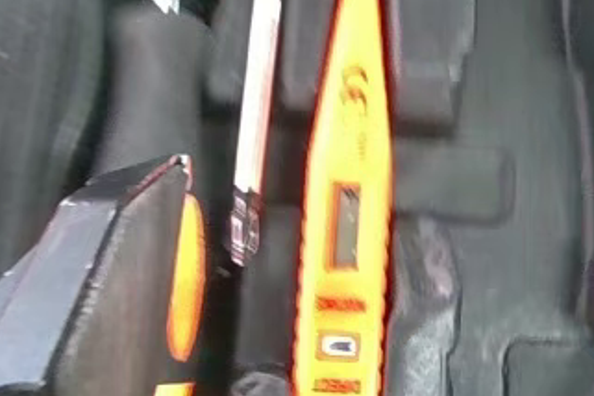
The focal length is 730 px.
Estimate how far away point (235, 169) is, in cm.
15.2
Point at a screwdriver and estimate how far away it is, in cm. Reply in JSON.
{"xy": [350, 154], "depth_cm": 15.3}
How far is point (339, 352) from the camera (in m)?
0.143
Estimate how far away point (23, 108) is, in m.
0.139
